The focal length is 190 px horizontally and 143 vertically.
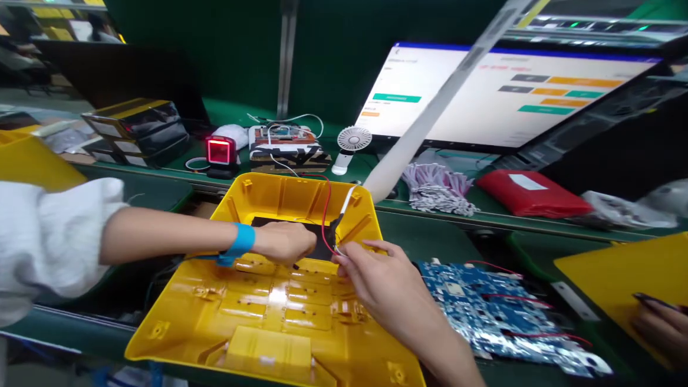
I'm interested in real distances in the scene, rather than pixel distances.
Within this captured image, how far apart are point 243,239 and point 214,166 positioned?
463mm

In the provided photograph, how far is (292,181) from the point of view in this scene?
337 mm

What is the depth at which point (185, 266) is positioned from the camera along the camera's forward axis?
28.7 cm

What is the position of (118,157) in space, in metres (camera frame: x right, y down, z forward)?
(-0.649, -0.143, 0.371)

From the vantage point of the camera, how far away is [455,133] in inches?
28.90

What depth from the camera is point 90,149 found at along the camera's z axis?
0.334 metres

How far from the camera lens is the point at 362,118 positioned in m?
0.608

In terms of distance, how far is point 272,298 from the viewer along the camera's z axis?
0.994 feet

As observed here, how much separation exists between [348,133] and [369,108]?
132mm

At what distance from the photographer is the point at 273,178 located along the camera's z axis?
325 millimetres

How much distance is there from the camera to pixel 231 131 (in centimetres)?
56.9

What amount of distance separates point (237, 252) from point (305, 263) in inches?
9.48

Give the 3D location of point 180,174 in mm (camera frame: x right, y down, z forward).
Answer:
(-475, -75, 438)

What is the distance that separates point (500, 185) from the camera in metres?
0.706

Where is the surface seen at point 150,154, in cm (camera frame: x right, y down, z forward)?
(-53.7, -15.0, 38.7)
